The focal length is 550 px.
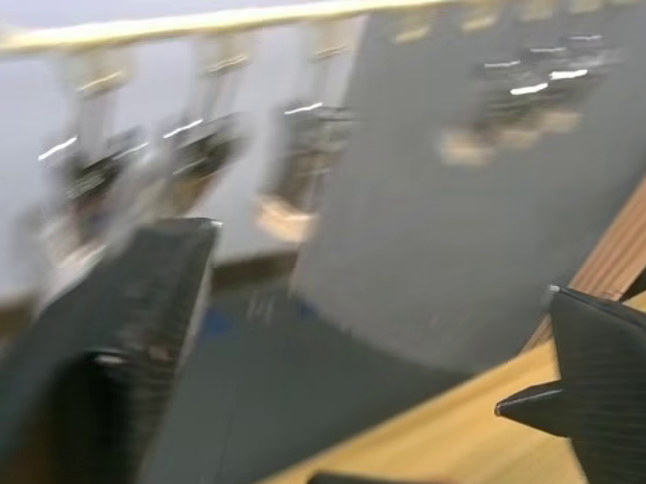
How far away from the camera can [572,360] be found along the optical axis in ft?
0.298

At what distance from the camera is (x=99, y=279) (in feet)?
0.244

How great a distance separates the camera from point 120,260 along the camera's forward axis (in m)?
0.079

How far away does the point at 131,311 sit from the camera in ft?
0.229

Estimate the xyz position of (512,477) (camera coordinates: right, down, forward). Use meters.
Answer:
(0.116, 0.145, 0.328)

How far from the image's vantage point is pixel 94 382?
2.63 inches

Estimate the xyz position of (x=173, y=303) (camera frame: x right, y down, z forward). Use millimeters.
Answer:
(-20, 8, 75)

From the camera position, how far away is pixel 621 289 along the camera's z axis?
1.921 feet

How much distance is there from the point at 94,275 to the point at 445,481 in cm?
30.3

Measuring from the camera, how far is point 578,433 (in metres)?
0.084

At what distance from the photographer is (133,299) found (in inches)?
2.81

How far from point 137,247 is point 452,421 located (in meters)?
0.322

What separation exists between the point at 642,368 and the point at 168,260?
0.069 m

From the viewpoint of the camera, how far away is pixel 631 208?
52.8 cm

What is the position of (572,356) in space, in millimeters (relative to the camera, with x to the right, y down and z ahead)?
(43, 20, 91)
